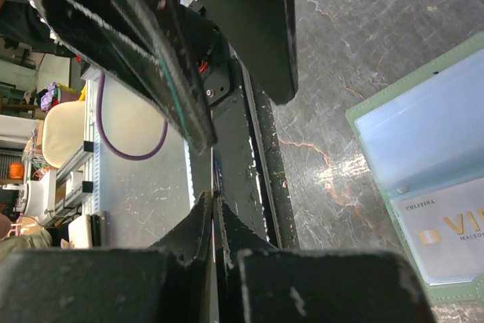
- required lateral move for the whitish-grey VIP card: Right
- the card holder located at <425, 124> offset from the gripper tips along pointing direction: 0.072 m
- the whitish-grey VIP card approach depth from the gripper tips: 0.011 m
- required lateral move for the card holder located at <425, 124>: Right
